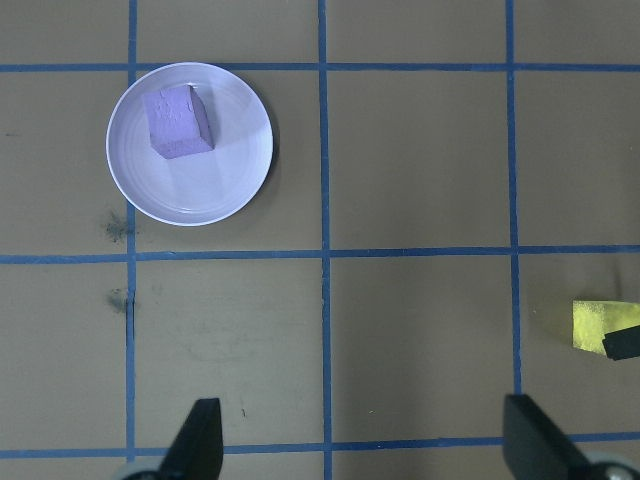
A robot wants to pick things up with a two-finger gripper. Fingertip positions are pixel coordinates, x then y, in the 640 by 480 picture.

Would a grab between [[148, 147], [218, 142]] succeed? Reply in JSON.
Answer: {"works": true}

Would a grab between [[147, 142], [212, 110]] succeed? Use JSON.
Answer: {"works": true}

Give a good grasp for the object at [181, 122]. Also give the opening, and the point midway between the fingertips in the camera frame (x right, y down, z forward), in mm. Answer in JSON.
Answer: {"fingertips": [[147, 144], [211, 108]], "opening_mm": 87, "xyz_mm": [-173, -132, 548]}

